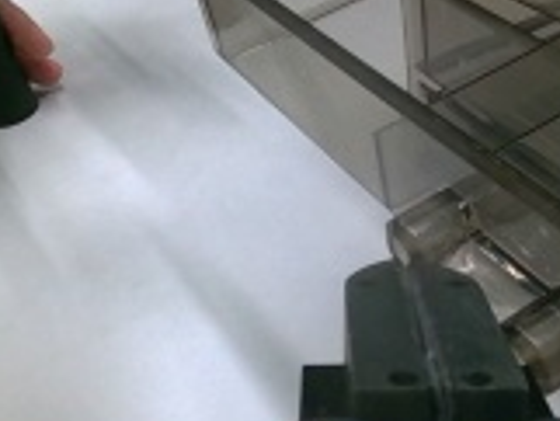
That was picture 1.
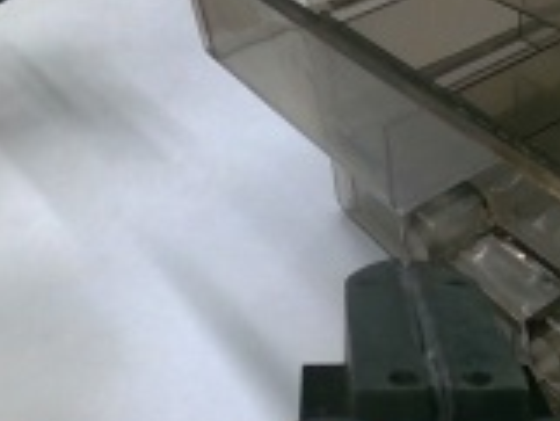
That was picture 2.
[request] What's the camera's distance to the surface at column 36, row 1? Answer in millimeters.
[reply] around 423 mm
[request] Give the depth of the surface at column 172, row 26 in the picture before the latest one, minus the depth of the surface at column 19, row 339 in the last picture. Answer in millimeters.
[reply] 144 mm
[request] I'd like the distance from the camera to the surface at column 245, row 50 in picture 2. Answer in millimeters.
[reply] around 173 mm
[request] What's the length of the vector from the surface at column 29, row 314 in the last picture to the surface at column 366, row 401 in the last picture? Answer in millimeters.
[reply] around 184 mm
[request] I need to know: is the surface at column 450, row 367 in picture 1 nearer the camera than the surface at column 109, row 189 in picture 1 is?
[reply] yes
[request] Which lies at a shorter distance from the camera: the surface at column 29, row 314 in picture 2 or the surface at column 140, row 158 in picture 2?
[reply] the surface at column 29, row 314 in picture 2
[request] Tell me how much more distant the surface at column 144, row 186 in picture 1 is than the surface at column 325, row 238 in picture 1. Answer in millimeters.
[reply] around 41 mm
